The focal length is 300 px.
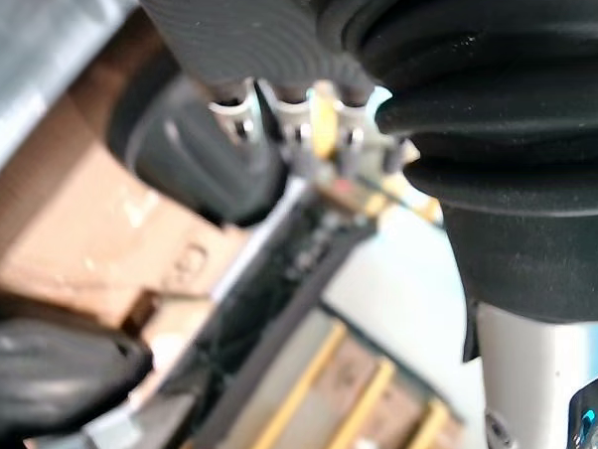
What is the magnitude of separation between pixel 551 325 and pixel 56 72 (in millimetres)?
282

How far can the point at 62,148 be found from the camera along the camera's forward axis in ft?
0.76

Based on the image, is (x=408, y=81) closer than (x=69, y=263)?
Yes

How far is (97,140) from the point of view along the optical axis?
23.2cm

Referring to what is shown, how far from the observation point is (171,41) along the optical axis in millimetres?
86

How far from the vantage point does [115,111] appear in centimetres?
22.9

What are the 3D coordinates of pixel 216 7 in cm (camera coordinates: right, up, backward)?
(-1.9, 4.9, -7.2)

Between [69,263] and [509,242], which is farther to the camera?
[69,263]

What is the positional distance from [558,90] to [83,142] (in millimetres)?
275

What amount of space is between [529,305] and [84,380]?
409 mm

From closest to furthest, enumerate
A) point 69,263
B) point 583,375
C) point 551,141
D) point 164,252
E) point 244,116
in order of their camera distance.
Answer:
point 551,141 → point 583,375 → point 244,116 → point 69,263 → point 164,252

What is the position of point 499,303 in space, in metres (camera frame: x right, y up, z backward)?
(0.053, -0.021, -0.076)

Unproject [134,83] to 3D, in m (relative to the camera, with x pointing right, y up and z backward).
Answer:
(-0.118, 0.101, -0.226)

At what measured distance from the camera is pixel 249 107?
0.401ft

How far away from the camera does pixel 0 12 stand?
0.654ft

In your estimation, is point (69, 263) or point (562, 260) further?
point (69, 263)

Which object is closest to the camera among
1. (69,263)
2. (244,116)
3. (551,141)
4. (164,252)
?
(551,141)

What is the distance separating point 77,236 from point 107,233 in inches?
0.90

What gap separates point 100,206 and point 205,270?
21.7cm

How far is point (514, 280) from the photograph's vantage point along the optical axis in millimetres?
69

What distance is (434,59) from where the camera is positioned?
5.6 cm

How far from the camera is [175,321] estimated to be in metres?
0.45

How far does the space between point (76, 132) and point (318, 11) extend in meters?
0.24
